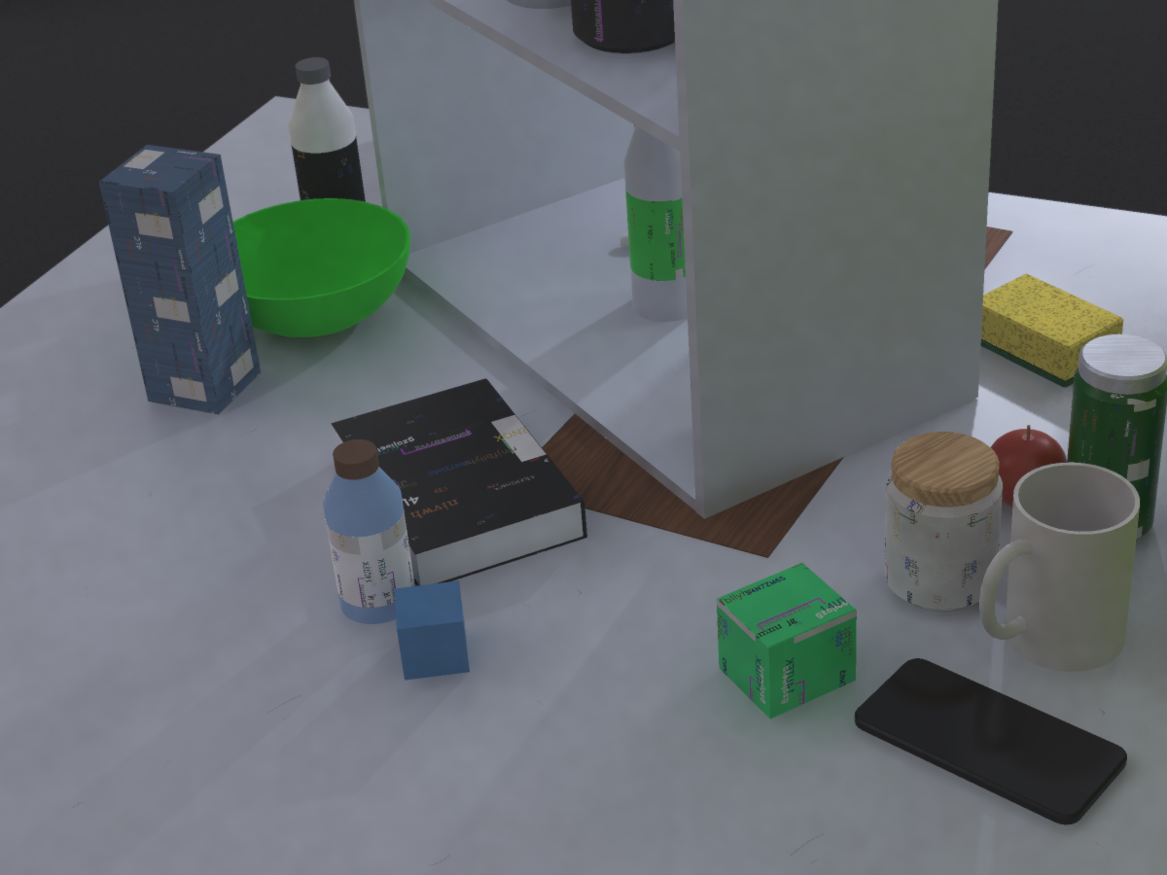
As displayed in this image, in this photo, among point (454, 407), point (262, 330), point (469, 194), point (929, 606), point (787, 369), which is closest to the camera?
point (929, 606)

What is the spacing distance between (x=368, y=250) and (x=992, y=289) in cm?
55.9

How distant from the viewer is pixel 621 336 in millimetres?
1695

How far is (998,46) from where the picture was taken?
426.4cm

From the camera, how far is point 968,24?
1410 millimetres

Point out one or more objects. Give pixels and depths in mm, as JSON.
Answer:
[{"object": "jar", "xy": [1121, 413], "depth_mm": 1365}, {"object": "phone", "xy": [992, 740], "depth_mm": 1263}]

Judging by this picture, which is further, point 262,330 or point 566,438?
point 262,330

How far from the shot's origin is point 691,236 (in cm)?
135.9

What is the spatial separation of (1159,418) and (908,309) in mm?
217

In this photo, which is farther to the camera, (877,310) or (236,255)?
(236,255)

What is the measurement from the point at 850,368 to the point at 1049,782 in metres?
0.39

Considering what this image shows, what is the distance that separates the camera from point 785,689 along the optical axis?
4.260 feet

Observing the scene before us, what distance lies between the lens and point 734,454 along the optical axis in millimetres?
1477

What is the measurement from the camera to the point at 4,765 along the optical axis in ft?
4.33

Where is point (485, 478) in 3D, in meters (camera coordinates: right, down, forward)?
(-0.073, 0.031, 1.495)

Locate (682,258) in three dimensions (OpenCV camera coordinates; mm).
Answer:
(83, -150, 1680)

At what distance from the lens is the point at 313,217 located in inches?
72.11

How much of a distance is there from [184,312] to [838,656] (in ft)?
2.04
